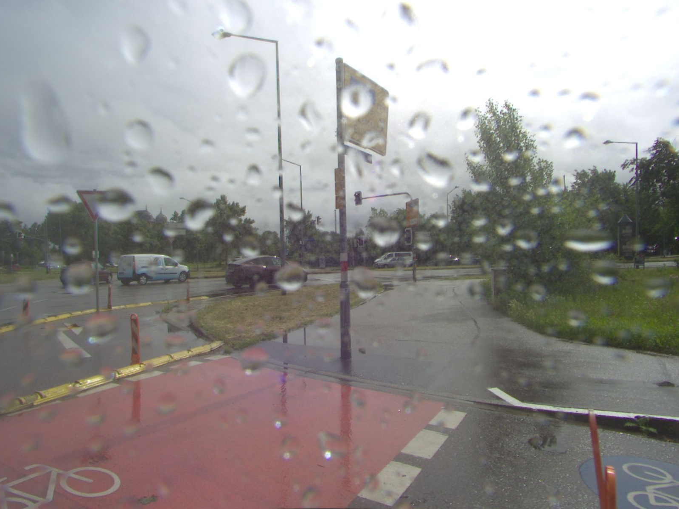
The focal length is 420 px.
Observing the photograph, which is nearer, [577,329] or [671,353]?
[671,353]

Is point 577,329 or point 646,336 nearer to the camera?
point 646,336

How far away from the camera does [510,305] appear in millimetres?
9409

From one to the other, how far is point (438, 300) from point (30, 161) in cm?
1187

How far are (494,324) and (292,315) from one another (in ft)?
16.5

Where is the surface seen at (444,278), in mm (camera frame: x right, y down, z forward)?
(6906, 1491, 27747)

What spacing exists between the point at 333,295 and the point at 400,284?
24.9ft

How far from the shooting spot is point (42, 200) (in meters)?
9.47

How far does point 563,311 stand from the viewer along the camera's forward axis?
942 centimetres

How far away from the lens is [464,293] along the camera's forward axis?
628 inches

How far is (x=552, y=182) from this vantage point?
41.5ft

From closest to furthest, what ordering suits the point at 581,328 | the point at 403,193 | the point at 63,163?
the point at 581,328
the point at 63,163
the point at 403,193

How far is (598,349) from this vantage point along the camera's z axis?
6.50m

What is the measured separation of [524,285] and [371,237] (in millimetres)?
48137

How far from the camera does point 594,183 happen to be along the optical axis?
62.3m

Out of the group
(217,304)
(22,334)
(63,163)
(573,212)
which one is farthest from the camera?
(573,212)

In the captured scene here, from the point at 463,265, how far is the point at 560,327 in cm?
3923

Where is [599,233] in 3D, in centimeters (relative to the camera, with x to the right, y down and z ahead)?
(808, -62, 1333)

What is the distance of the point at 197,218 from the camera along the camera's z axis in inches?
2599

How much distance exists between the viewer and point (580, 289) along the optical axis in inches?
533

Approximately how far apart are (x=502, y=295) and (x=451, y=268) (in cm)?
3070

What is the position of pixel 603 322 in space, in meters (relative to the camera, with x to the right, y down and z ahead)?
(4.50, 1.12, 7.28)

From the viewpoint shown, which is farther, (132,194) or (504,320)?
(132,194)
